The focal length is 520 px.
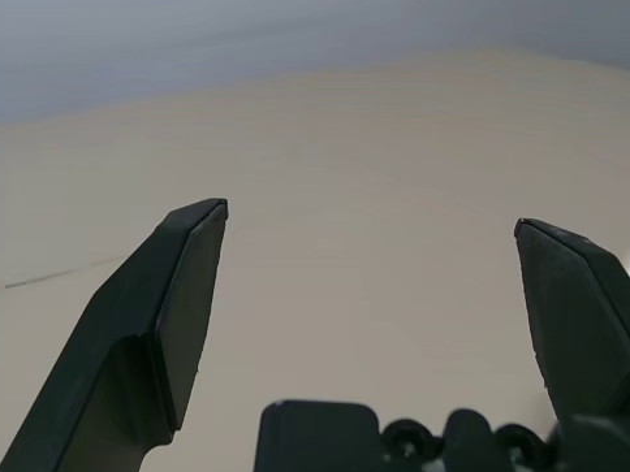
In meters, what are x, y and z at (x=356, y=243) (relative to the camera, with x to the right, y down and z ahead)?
(0.036, 0.006, 0.448)

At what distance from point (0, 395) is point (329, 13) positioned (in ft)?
2.84

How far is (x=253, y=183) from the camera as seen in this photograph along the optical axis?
58.8 centimetres

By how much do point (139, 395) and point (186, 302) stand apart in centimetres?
1.9

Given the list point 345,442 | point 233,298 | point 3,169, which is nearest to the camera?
point 345,442

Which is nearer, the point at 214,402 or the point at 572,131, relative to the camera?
the point at 214,402

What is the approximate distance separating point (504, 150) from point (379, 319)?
12.40 inches

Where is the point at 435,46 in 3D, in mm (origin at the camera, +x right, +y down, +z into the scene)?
(250, -397, 1039)

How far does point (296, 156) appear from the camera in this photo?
64.1cm

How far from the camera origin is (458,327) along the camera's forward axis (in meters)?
0.34

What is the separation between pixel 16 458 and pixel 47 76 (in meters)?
1.04

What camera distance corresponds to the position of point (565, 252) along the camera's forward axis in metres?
0.10

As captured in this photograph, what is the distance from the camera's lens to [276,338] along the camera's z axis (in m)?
0.36

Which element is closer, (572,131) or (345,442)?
(345,442)

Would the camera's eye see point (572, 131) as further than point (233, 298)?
Yes

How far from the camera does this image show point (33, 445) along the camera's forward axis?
6.5 centimetres

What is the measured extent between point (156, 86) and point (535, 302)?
98.6 cm

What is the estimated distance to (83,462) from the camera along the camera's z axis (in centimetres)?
6.9

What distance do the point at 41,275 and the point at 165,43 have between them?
24.38 inches

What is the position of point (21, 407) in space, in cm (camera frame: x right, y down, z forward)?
(-18.4, 10.8, 33.5)

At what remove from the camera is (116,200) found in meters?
0.59

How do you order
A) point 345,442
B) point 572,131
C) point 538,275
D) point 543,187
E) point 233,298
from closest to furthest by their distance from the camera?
point 345,442, point 538,275, point 233,298, point 543,187, point 572,131

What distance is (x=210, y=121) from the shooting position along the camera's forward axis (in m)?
0.80
